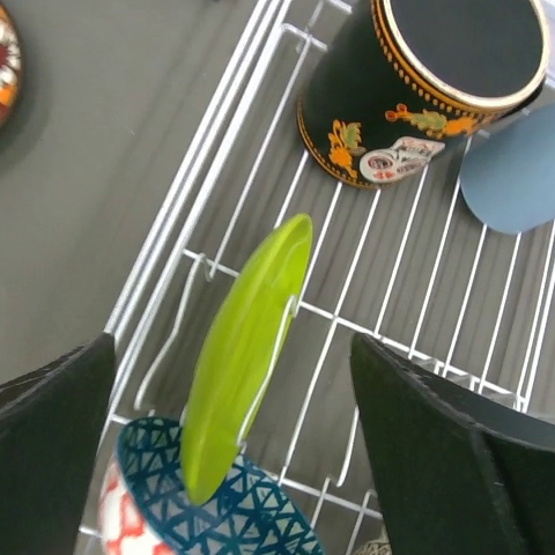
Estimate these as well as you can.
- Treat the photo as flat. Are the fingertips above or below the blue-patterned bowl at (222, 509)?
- Above.
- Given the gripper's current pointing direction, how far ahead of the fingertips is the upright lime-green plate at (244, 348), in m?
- 0.020 m.
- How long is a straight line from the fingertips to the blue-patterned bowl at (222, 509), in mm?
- 159 mm.
